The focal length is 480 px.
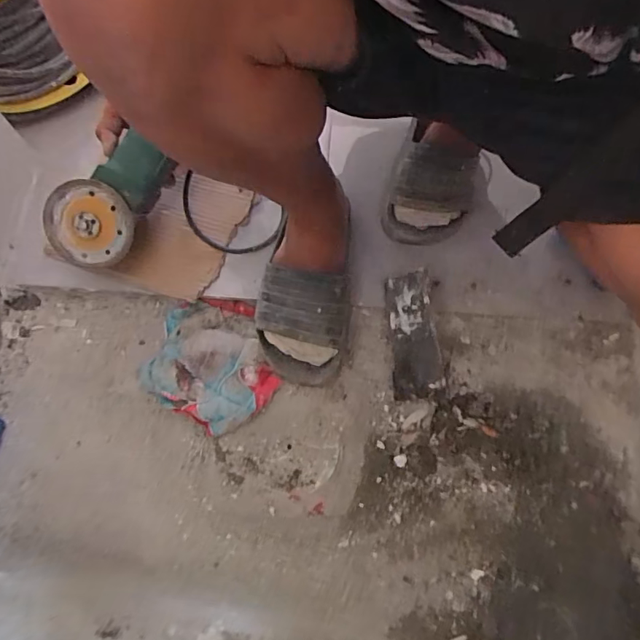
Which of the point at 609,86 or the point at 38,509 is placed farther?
the point at 38,509

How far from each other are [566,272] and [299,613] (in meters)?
0.476

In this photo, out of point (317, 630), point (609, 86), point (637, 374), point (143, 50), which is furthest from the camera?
point (637, 374)

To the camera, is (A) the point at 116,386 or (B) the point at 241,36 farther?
(A) the point at 116,386

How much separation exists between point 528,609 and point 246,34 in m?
0.539

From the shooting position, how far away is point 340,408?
1.719ft

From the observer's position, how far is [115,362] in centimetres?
57.7

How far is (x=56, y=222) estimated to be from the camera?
0.518 meters

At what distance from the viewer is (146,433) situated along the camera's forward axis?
0.551m

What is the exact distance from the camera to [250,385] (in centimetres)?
51.2

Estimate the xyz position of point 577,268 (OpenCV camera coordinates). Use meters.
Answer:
(0.304, -0.061, 0.569)

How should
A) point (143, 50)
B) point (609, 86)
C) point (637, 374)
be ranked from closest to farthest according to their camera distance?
point (143, 50) < point (609, 86) < point (637, 374)

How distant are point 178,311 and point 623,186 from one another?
1.500 feet

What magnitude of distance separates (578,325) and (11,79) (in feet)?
2.419

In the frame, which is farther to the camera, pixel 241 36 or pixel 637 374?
pixel 637 374

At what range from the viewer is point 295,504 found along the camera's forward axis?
49.1 cm

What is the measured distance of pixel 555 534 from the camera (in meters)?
0.499

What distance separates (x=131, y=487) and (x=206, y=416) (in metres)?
0.116

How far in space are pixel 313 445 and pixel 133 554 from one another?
0.694 feet

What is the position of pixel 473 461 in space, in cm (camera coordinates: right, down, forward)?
(16.5, 15.2, 51.7)

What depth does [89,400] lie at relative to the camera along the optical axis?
1.827ft

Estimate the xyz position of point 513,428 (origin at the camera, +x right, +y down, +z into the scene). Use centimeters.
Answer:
(21.6, 12.1, 53.6)

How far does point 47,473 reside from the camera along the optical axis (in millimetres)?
529
